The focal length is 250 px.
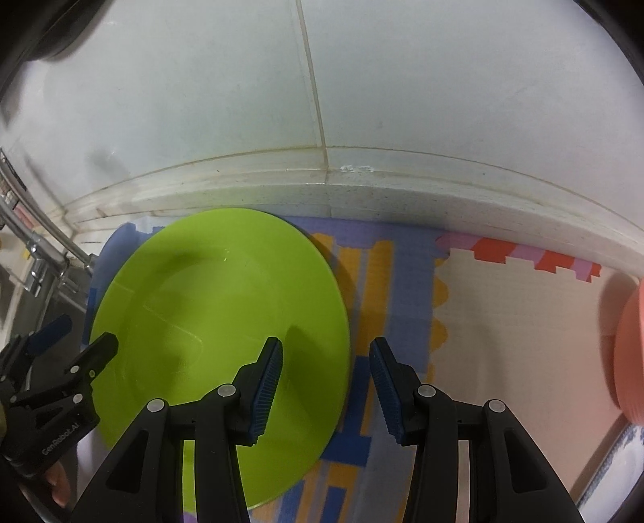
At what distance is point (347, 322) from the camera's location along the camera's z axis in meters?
0.124

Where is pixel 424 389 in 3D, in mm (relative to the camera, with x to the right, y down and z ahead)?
(34, 39, 75)

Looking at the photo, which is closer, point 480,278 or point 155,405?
point 155,405

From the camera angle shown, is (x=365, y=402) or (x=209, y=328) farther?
(x=209, y=328)

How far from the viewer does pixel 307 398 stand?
0.111 meters

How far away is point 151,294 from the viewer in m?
0.167

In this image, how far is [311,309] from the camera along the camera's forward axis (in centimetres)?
13.3

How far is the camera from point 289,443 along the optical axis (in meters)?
0.100

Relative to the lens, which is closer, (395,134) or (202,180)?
(395,134)

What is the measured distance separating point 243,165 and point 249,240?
0.184 feet

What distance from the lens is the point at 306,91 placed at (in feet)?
0.354

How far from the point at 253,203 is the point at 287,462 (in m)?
0.169

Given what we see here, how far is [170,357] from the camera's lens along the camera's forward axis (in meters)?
0.142

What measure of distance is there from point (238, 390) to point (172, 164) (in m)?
0.189

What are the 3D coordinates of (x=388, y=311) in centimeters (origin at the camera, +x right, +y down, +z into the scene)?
(3.7, 2.1, 14.2)

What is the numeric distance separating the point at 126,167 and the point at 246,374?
23.4 cm

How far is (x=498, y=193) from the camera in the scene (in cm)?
12.9

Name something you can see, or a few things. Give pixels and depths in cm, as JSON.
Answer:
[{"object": "patterned mat", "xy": [502, 322], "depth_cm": 12.5}]
